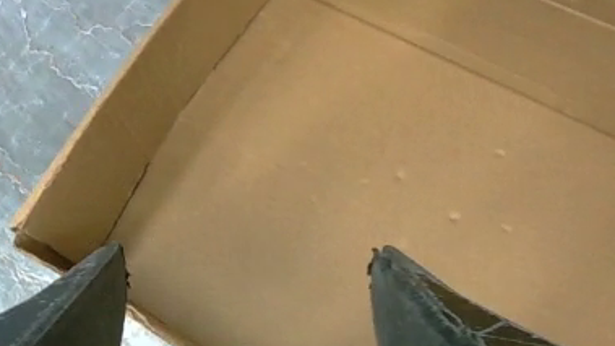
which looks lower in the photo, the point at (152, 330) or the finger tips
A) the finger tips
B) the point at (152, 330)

B)

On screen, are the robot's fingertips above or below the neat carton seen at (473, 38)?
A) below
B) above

A)

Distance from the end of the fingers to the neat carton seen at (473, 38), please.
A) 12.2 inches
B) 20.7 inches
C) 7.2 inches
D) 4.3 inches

C)

